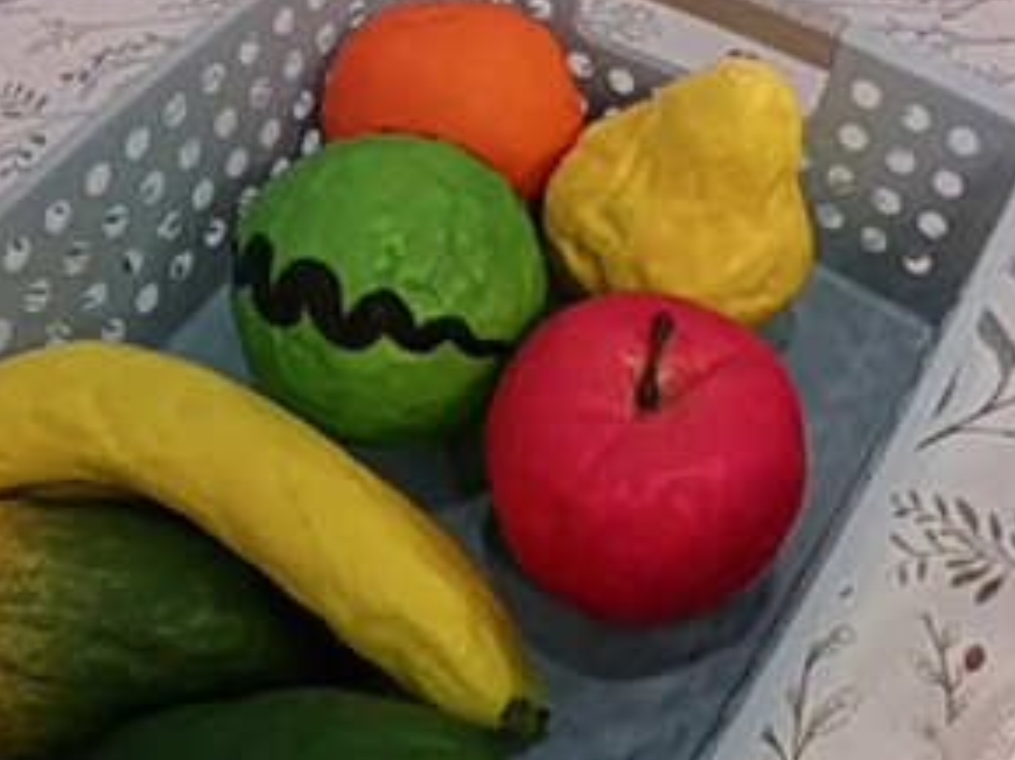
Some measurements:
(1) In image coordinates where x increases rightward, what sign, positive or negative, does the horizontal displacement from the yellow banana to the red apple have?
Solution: positive
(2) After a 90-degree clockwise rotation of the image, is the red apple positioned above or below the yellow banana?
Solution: below
